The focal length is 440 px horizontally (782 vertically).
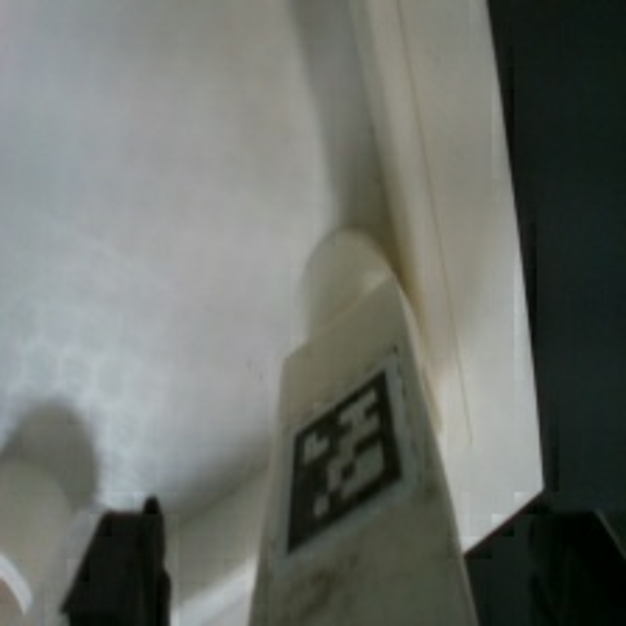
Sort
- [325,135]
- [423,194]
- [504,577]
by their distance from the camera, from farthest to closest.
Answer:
[504,577]
[325,135]
[423,194]

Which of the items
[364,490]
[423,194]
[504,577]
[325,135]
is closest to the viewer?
[364,490]

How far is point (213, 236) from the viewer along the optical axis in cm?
13.5

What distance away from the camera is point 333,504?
0.073 meters

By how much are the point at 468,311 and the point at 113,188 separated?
10.3cm

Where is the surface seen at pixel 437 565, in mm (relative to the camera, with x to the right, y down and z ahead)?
(16, 19, 58)

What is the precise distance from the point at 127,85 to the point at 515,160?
119 millimetres

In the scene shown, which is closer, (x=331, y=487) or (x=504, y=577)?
(x=331, y=487)

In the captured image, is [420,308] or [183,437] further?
[183,437]

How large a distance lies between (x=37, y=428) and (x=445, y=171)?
0.425ft

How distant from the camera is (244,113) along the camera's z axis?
0.129 m

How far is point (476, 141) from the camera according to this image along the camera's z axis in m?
0.111

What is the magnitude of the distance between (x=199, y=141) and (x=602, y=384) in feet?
0.490

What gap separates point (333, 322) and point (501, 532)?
102 mm

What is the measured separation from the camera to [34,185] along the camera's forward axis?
12.5 cm

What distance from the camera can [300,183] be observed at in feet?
0.442

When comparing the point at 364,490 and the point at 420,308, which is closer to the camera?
the point at 364,490

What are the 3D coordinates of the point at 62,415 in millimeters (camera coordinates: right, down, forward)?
(-80, 19, 139)

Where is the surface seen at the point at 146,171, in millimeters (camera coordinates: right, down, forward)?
(-50, -22, 129)

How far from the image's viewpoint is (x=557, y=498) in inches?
6.68

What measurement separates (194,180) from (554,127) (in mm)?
114

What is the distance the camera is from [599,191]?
0.489 feet

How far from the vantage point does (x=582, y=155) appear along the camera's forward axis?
0.146m
